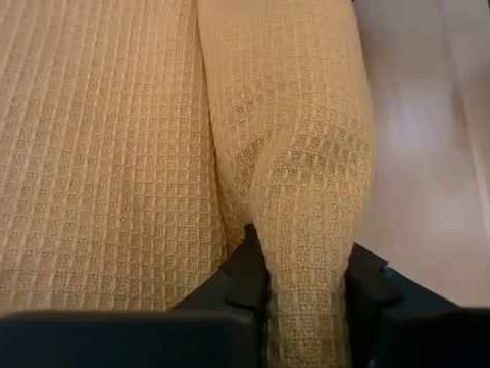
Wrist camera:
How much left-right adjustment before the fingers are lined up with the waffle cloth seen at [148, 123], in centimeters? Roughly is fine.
left by 5
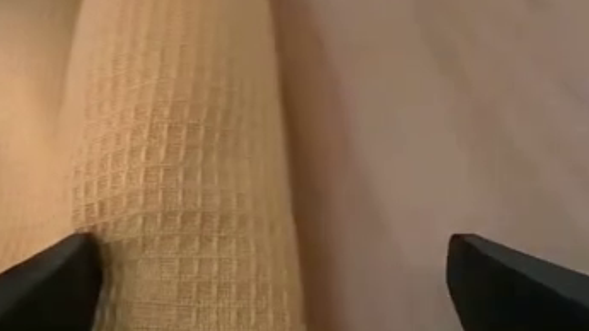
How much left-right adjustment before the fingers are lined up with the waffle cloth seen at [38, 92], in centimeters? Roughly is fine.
left by 7
